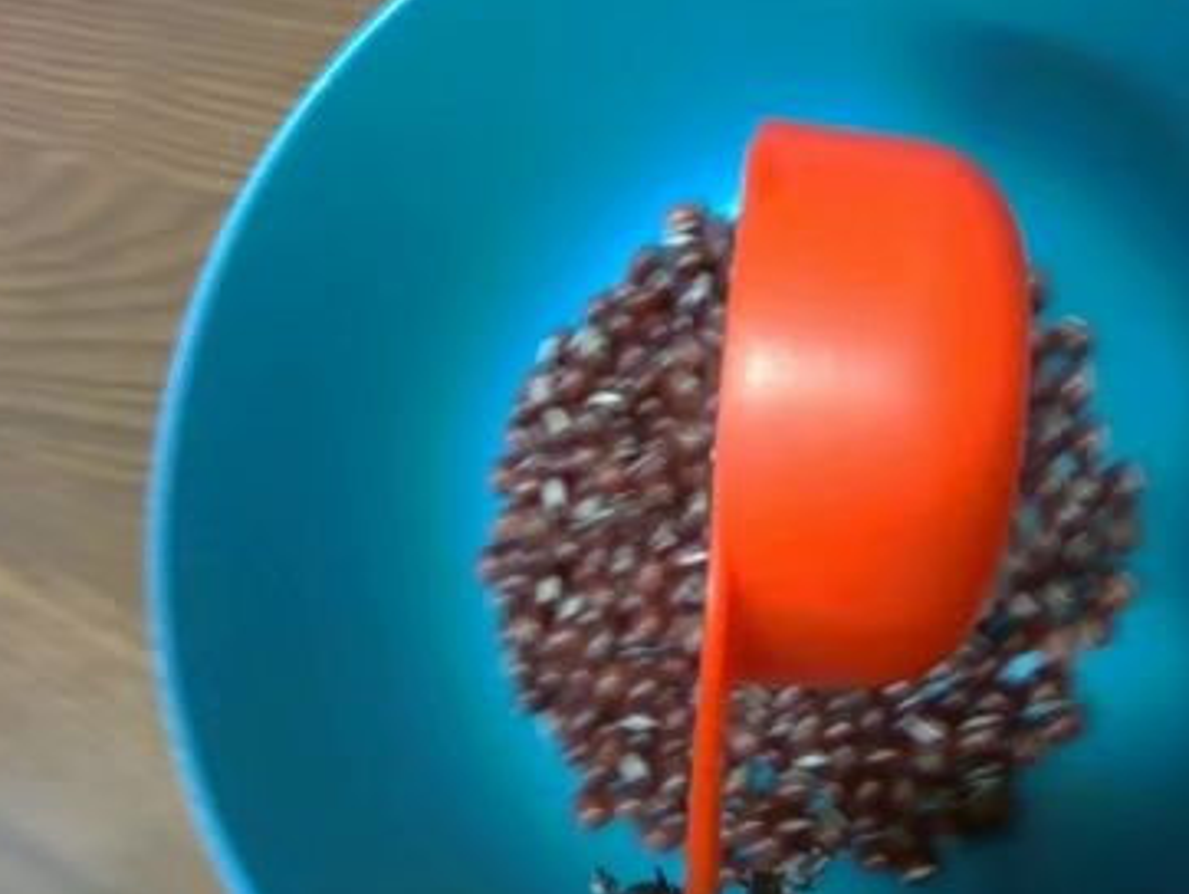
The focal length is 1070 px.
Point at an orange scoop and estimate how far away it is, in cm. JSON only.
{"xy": [872, 389], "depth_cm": 9.3}
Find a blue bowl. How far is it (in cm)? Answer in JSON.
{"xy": [543, 96], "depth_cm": 17.0}
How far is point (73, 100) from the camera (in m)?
0.331
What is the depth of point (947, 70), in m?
0.156
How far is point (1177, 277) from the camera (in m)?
0.151
